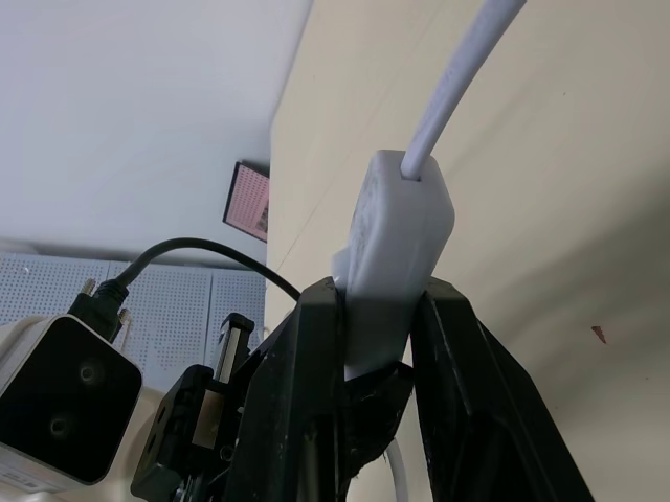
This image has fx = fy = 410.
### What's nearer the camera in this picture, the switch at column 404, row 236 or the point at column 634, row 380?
The switch at column 404, row 236

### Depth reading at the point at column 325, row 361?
Approx. 0.065 m

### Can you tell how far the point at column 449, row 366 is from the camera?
Approx. 0.066 m

